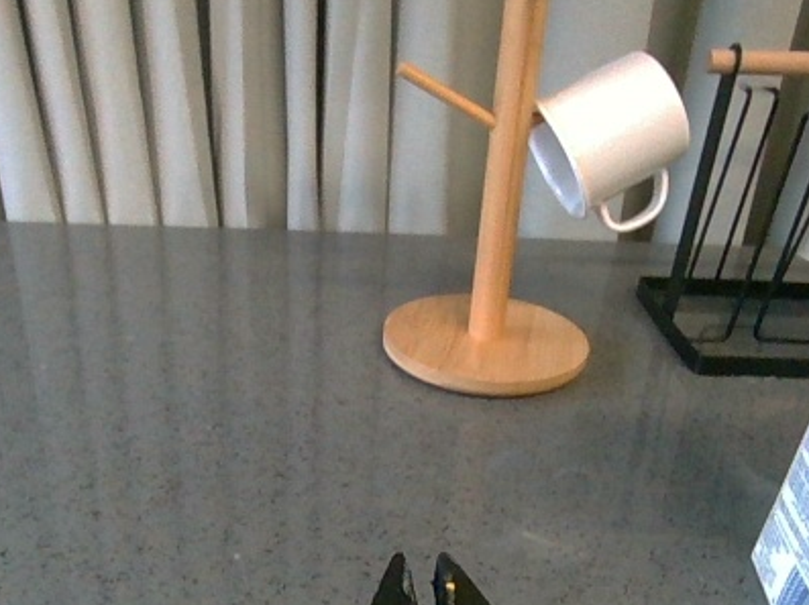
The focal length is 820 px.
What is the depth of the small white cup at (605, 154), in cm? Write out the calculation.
Real span ≈ 8.1 cm
Edges: (549, 183), (686, 114)
Span in pixels = √((686 − 549)² + (183 − 114)²) = 153 px
Distance = focal length × real span / span in pixels = 820 × 8.1 / 153 = 43.4 cm
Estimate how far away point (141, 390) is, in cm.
46.1
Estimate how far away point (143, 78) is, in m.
0.660
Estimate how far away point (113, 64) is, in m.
0.644
